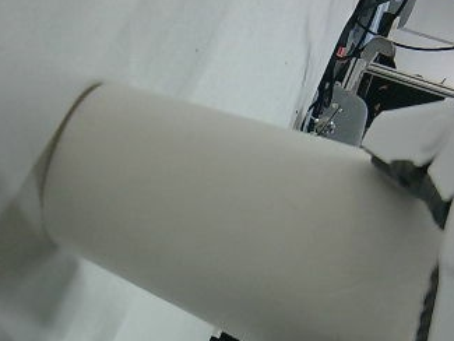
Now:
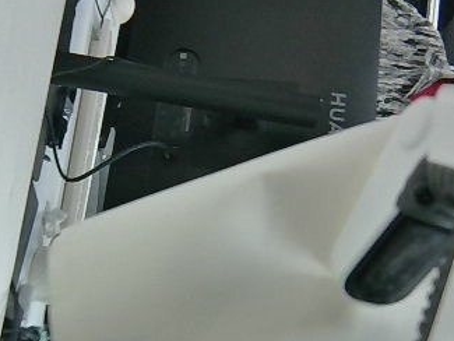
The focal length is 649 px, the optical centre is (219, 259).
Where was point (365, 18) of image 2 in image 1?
out of view
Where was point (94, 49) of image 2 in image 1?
hidden
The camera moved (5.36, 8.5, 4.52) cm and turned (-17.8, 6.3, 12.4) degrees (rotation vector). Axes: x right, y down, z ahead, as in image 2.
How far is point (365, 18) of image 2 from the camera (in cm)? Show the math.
Same point in image 1: out of view, so can't triangulate
Estimated depth ≈ 80.5 cm
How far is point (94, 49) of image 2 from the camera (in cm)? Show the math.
Same point in image 1: hidden, so can't triangulate
Estimated depth ≈ 104.5 cm
